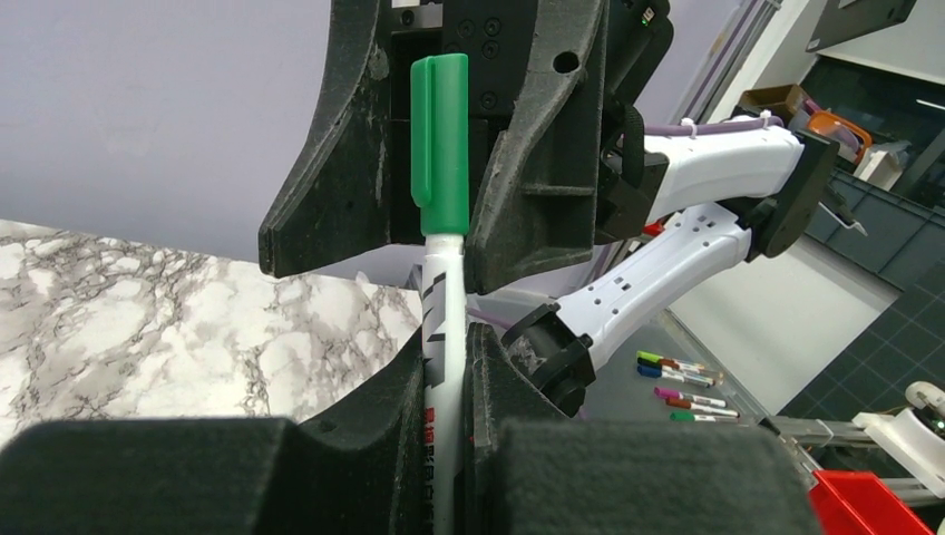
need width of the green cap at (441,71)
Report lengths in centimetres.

Best guess: 1.3 centimetres.

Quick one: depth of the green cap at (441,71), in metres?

The green cap at (441,71) sits about 0.105 metres away.

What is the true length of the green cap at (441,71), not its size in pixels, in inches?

Estimated 1.5 inches.

